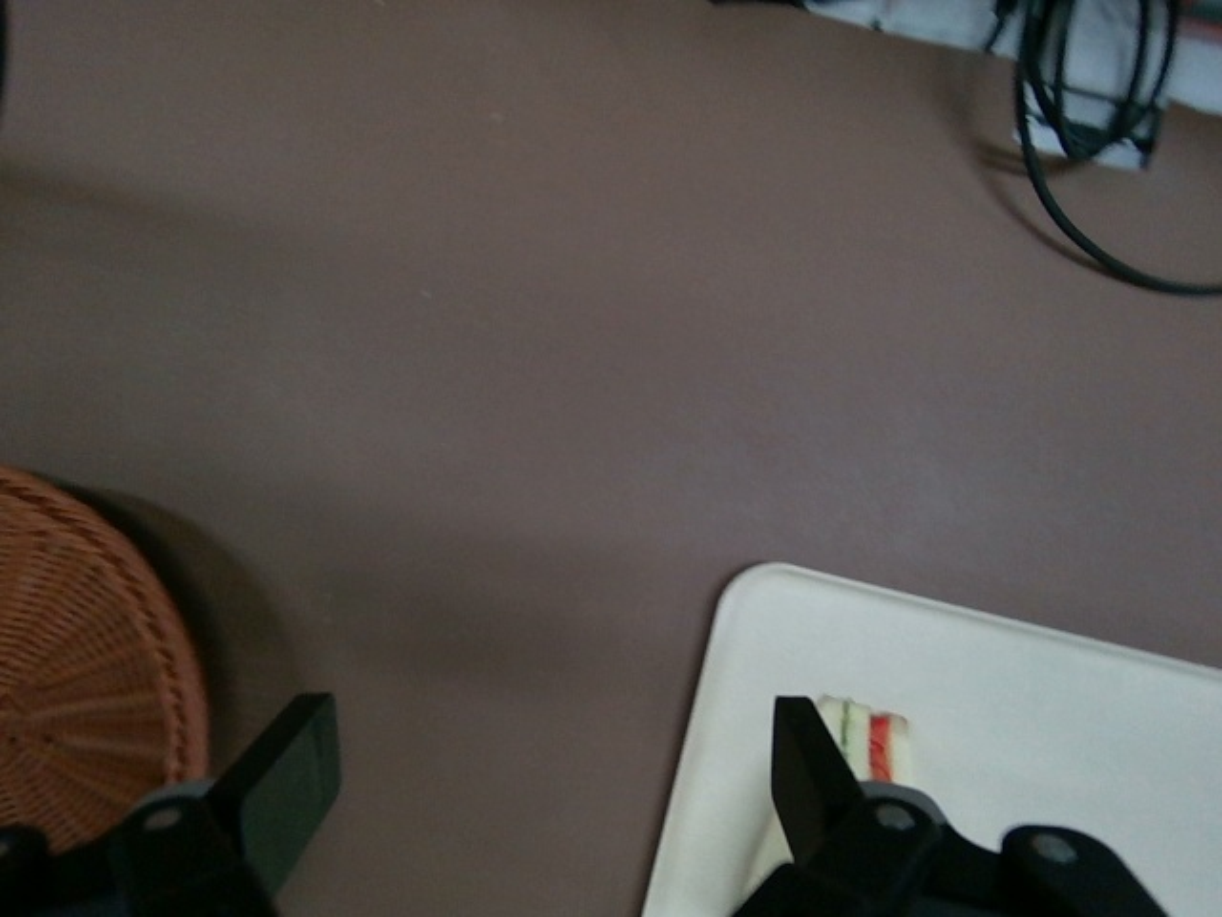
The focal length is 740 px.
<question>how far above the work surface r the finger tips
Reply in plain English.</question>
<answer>To bring its tips level with the work surface, the hand must descend 0.258 m.</answer>
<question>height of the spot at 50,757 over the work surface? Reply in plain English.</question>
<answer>The spot at 50,757 is 0.018 m above the work surface.</answer>
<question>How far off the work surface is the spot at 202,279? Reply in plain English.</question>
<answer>Relative to the work surface, the height of the spot at 202,279 is 0.000 m.</answer>
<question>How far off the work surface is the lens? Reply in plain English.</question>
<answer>The lens's height over the work surface is 0.423 m.</answer>
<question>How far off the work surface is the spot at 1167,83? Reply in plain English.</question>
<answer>Relative to the work surface, the height of the spot at 1167,83 is 0.016 m.</answer>
